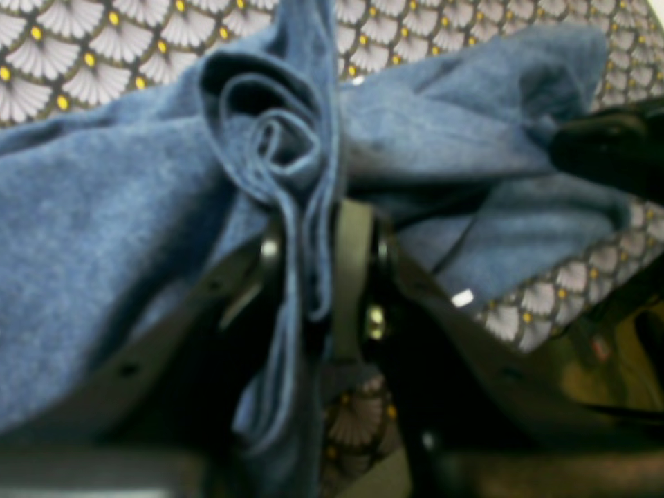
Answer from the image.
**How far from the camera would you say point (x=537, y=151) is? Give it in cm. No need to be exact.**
Roughly 21 cm from the viewpoint.

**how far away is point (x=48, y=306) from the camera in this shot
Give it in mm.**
Point (x=48, y=306) sits about 126 mm away.

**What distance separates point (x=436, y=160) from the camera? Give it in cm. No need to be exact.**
Its depth is about 19 cm.

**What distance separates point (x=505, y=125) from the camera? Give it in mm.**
The depth is 214 mm.

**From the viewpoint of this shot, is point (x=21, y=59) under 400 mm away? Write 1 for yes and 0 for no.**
1

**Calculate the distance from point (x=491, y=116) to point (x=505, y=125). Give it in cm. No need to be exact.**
Approximately 1 cm.

